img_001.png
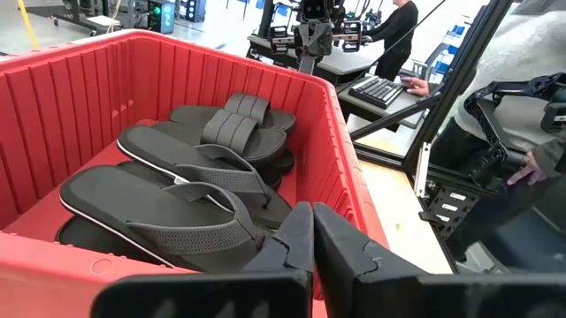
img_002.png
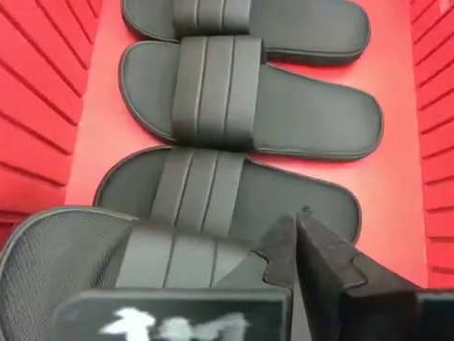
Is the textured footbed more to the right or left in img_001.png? left
